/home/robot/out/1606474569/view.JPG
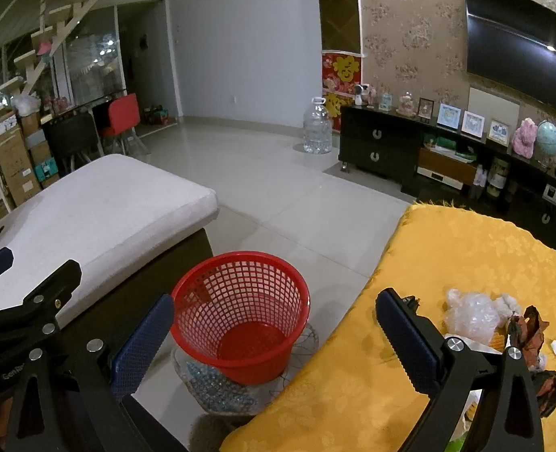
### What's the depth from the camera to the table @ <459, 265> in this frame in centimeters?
approximately 37 centimetres

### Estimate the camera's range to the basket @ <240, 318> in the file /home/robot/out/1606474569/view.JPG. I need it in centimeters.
approximately 50 centimetres

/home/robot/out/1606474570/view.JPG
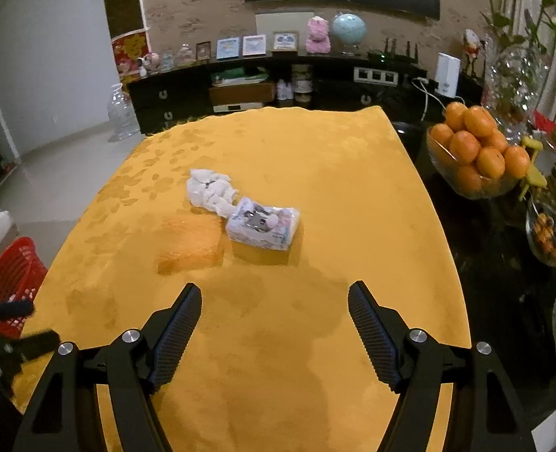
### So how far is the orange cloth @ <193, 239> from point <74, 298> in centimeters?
approximately 18 centimetres

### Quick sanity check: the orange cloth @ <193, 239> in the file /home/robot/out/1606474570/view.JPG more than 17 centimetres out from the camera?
yes

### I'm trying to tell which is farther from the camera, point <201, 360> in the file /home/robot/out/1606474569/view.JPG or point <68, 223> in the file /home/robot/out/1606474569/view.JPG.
point <68, 223> in the file /home/robot/out/1606474569/view.JPG

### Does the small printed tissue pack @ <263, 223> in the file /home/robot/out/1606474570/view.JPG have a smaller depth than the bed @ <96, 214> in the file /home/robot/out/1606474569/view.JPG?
yes

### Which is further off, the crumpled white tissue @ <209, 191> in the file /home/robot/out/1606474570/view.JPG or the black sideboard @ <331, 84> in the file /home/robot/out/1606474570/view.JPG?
the black sideboard

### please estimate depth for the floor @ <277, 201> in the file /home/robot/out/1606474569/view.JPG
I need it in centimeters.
approximately 133 centimetres

